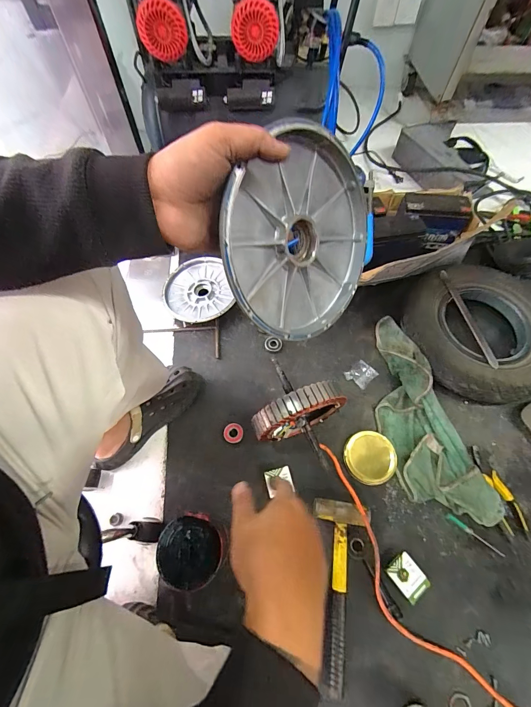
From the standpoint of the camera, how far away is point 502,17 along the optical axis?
1146 millimetres

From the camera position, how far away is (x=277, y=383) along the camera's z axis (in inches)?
32.03

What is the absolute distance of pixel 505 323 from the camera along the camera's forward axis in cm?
83.0

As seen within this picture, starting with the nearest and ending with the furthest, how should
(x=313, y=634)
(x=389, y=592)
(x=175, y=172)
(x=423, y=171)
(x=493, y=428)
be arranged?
(x=313, y=634), (x=175, y=172), (x=389, y=592), (x=493, y=428), (x=423, y=171)

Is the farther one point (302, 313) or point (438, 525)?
point (438, 525)

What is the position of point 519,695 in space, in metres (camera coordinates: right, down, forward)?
(0.439, 0.592, 0.541)

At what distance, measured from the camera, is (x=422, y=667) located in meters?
0.562

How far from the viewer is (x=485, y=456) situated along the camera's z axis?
2.368 ft

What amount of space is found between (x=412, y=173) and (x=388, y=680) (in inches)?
54.10

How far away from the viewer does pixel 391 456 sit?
28.08 inches

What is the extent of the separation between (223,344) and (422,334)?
51.6 centimetres

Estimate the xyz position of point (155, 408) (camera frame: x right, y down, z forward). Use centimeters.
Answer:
(-25.0, 12.6, 71.5)

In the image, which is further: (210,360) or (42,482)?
(210,360)

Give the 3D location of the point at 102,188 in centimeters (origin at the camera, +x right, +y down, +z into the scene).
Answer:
(-13.8, -13.9, 26.4)

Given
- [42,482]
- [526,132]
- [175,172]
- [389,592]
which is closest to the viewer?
[175,172]

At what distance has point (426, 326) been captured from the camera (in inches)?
30.27

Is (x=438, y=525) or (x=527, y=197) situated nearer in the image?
(x=438, y=525)

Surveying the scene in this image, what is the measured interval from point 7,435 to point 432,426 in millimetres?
794

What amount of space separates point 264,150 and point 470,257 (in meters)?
0.945

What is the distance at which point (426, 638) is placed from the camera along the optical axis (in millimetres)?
577

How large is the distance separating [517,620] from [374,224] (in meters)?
0.898

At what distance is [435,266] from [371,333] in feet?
1.032

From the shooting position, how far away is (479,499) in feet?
2.107
